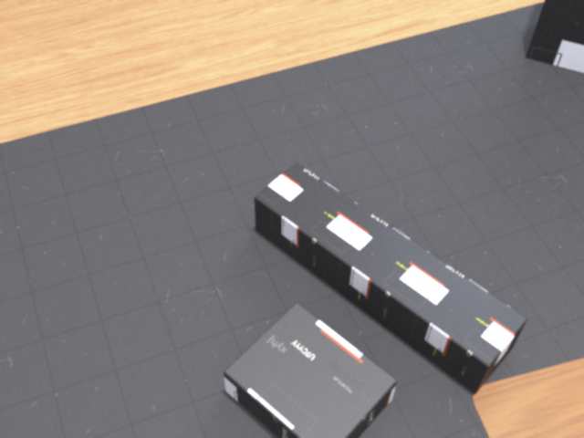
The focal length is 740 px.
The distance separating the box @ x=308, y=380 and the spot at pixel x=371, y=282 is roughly 0.080 m.
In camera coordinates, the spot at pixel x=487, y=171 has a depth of 0.615 m.
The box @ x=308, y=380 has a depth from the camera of 0.464 m.
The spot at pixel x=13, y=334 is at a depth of 0.516 m.
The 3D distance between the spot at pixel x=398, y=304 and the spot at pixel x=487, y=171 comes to 0.184 m.
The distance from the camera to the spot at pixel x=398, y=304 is 0.490 m.
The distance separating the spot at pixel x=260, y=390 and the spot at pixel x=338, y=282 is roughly 0.107 m.
